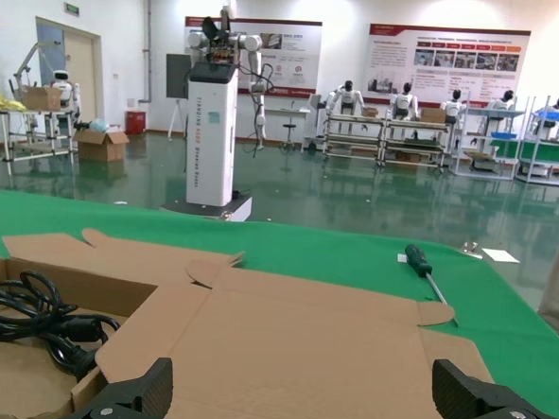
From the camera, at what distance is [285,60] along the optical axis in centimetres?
633.6

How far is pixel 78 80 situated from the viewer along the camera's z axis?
5.842 meters

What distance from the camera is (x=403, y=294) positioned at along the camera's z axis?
570 millimetres

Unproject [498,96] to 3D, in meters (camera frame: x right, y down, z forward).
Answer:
(3.533, -1.828, 5.984)

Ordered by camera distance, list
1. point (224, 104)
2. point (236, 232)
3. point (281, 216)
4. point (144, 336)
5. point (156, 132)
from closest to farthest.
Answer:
point (144, 336)
point (236, 232)
point (224, 104)
point (281, 216)
point (156, 132)

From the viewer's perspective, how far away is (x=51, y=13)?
17.010 feet

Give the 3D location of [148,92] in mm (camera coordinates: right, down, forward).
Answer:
(-2495, -2223, 6994)

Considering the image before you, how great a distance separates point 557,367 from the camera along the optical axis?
42.9 centimetres

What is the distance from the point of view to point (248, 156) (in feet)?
19.544

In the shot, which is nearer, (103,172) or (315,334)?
(315,334)

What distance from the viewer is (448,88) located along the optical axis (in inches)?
240.16

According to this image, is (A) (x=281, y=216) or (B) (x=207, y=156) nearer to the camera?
(B) (x=207, y=156)

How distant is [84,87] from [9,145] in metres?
1.945

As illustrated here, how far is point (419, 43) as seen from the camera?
6.006 meters

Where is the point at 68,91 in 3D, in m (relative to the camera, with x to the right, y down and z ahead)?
(-2.787, -1.561, 4.831)

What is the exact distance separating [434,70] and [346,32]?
1568 millimetres

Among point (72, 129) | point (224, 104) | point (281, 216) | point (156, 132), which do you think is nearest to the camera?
point (224, 104)

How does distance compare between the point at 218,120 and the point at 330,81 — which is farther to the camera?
the point at 330,81

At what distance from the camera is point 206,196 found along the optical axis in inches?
102.56

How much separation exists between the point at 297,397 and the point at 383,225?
3278mm

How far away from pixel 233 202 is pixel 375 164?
12.614 feet

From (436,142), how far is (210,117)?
4.523 metres

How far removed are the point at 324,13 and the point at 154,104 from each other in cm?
346.5
